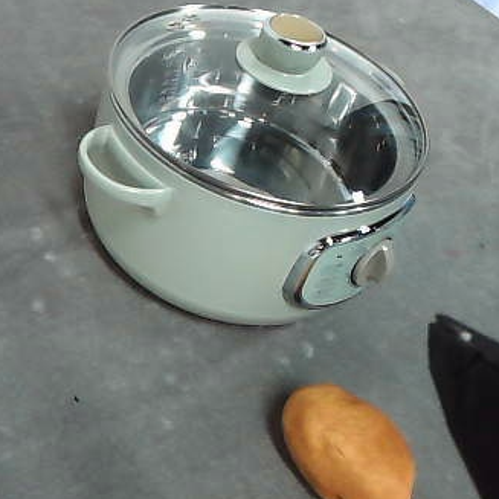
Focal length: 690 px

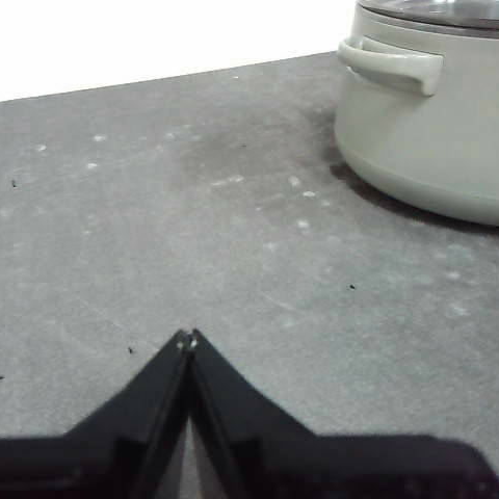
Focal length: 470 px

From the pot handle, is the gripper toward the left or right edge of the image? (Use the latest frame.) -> Left
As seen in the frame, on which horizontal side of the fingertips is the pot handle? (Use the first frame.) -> Left
